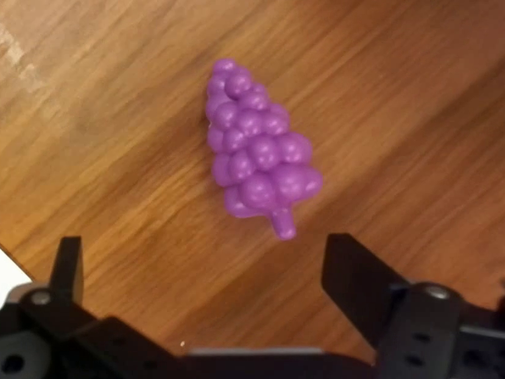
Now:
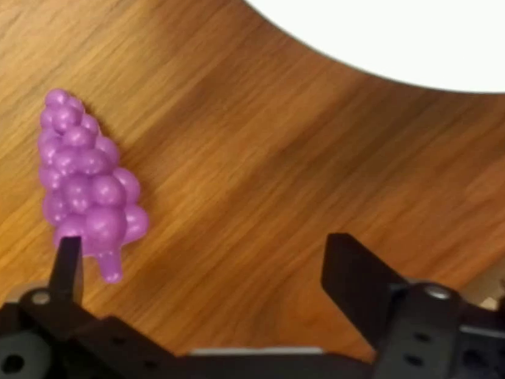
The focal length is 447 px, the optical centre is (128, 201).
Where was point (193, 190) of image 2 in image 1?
[345, 156]
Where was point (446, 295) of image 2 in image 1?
on the gripper
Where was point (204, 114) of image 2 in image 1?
[361, 83]
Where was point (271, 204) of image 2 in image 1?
[420, 169]
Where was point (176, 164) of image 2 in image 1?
[330, 131]
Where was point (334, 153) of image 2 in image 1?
[483, 121]
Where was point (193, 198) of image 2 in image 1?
[345, 163]
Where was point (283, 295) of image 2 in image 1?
[426, 256]
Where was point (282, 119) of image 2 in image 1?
[435, 88]
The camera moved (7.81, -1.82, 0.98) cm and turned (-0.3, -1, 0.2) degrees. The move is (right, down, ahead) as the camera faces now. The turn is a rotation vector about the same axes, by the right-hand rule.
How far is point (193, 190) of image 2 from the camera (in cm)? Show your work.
Match in image 1: (345, 156)
Lens distortion: small
Without the rotation = (345, 156) rotated by (0.3, 1, -0.2) degrees = (355, 152)
Parallax in x = 355 - 193 = 162 px
Pixels from centre = 355 - 128 = 227 px
Depth = (focal length * move right - pixels from centre * move ahead) / parallax = (447 * 7.81 - 227 * 0.98) / 162 = (3491.07 - 222.46) / 162 = 3268.61 / 162 = 20.2 cm
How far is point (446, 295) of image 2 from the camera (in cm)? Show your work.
Match in image 1: it moves with the camera, so can't triangulate
Estimated depth ~ 11.4 cm
